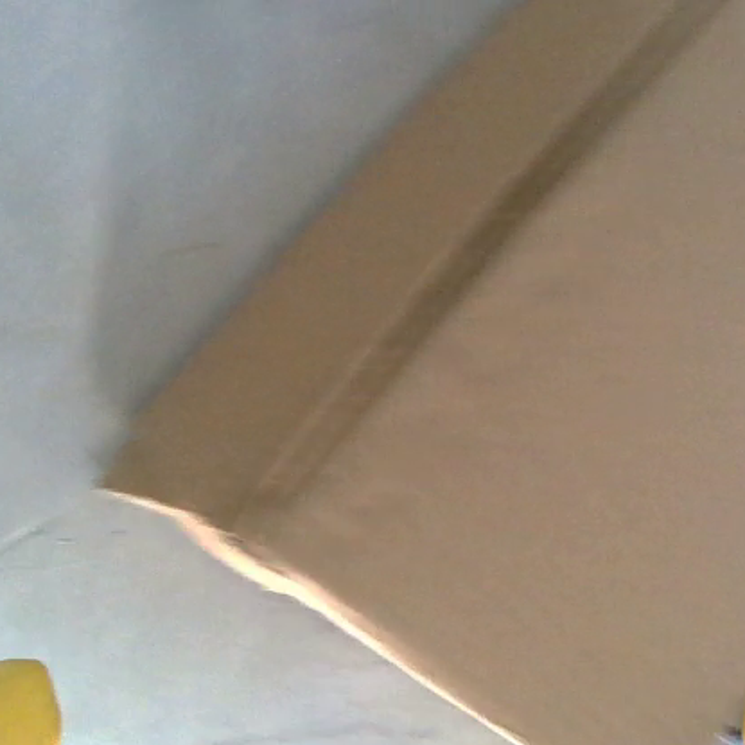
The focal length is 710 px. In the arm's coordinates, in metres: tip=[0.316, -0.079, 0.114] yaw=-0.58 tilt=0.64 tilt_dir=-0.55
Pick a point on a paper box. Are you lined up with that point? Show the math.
Paper box: pixel (550, 413)
Spot straight below the gripper: (249, 548)
Offset right in the picture ≈ 0.073 m
Offset up in the picture ≈ 0.007 m
Picture right, in the arm's axes = (cos(yaw), sin(yaw)) = (cos(-0.58), sin(-0.58)) = (0.836, -0.548)
Picture up, in the arm's axes = (-sin(yaw), cos(yaw)) = (0.548, 0.836)
Move = offset right × picture right + offset up × picture up = 0.073 × (0.836, -0.548) + 0.007 × (0.548, 0.836) = (0.065, -0.034) m
Target = tip + move = (0.316, -0.079) + (0.065, -0.034) = (0.381, -0.113) m
Length of the move = √(0.065² + (-0.034)²) = 0.073 m
Lined up (within 0.02 m)? 0.073 ≥ 0.02, so no
